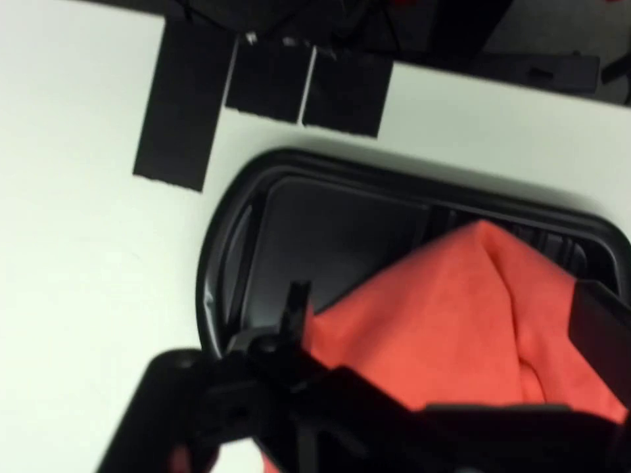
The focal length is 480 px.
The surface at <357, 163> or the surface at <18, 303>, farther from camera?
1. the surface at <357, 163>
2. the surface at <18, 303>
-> 2. the surface at <18, 303>
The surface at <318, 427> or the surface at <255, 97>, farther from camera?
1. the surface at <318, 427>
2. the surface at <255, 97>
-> 2. the surface at <255, 97>
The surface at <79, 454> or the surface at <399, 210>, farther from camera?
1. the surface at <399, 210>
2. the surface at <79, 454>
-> 2. the surface at <79, 454>
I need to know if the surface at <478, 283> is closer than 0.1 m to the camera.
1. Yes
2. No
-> 2. No
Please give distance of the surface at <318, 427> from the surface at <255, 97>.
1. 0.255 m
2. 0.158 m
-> 1. 0.255 m
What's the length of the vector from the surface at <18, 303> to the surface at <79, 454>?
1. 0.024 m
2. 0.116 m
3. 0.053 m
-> 2. 0.116 m
